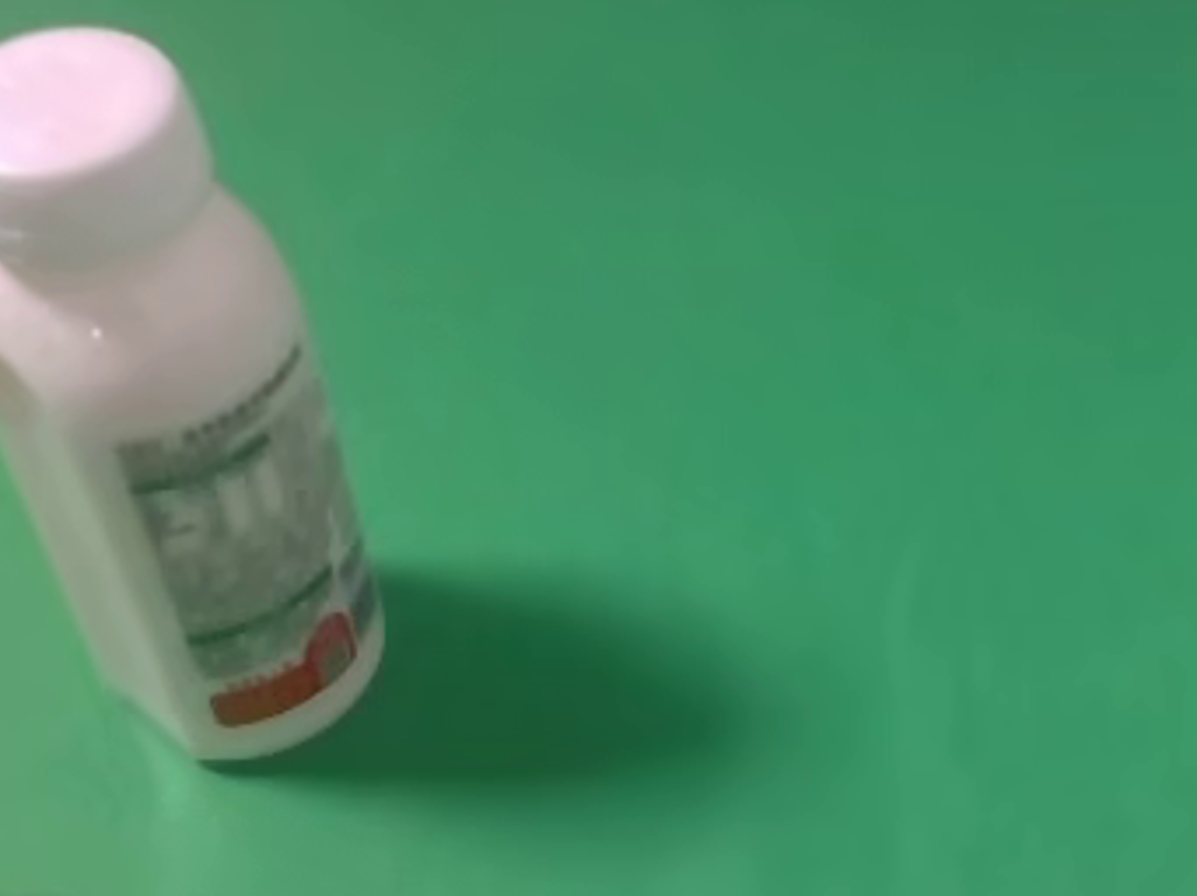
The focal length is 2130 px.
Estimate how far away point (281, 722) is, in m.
0.423
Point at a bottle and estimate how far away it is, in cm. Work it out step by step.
Pixel: (138, 355)
Endpoints: (7, 457), (301, 325)
Span in the image = √((301 - 7)² + (457 - 325)²) = 322 px
Physical span ≈ 5.6 cm
Distance from the camera = focal length × physical span / span in the image = 2130 × 5.6 / 322 = 37.0 cm
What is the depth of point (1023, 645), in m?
0.445
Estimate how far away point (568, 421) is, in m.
0.494
